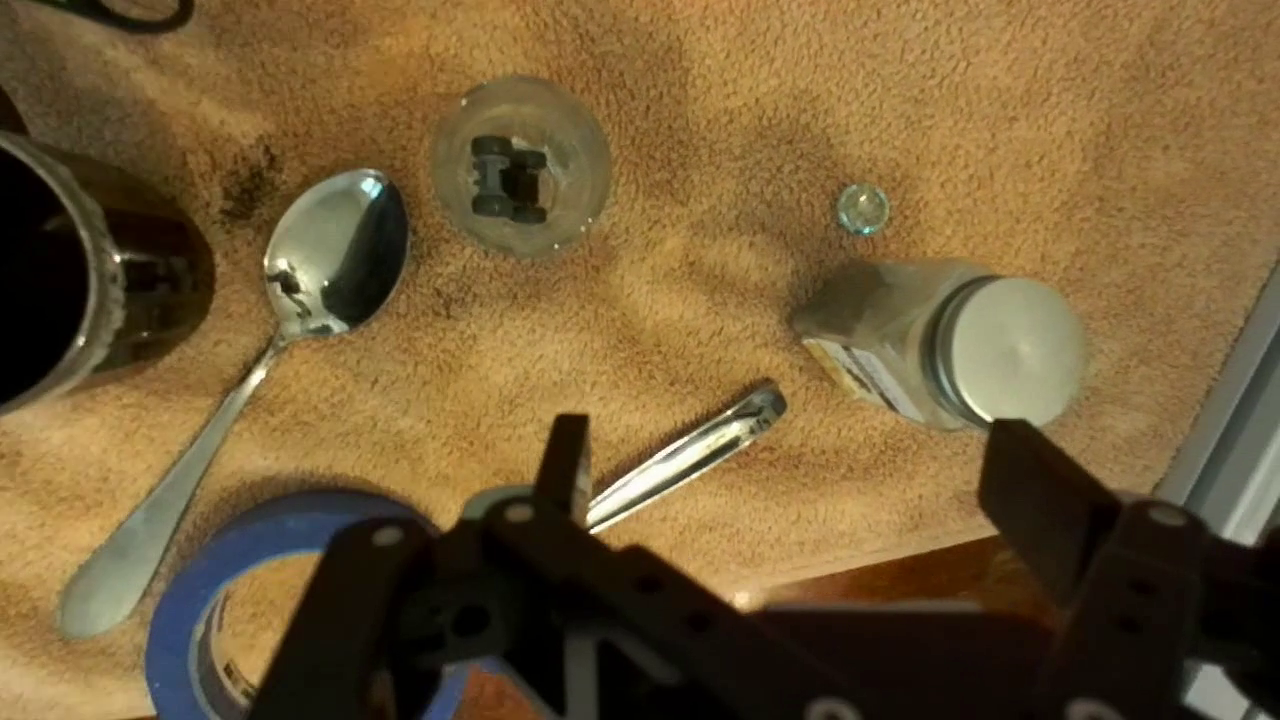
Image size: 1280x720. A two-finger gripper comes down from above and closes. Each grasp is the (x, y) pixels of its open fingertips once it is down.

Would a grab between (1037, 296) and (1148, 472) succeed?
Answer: No

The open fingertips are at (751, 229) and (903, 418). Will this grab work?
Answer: No

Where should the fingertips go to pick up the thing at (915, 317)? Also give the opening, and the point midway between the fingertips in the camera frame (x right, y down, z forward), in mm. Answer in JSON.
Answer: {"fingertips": [[878, 419], [1030, 270]], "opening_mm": 65, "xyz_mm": [94, -6, 224]}

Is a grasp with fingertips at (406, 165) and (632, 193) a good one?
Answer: Yes

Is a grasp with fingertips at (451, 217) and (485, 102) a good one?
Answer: No

